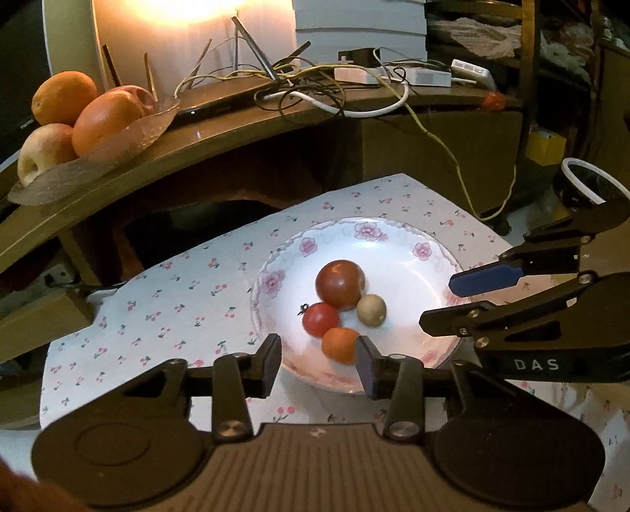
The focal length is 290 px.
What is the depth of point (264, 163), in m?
0.419
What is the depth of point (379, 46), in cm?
57.1
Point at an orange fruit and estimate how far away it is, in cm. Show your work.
Pixel: (341, 345)
Opposite edges: (336, 362), (342, 327)
Apparent size = sqrt((342 - 336)^2 + (362 - 327)^2) = 36 px
Actual size: about 2.5 cm
Depth = focal length * actual size / apparent size = 290 * 2.5 / 36 = 20.1 cm
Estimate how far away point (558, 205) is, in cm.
52.0
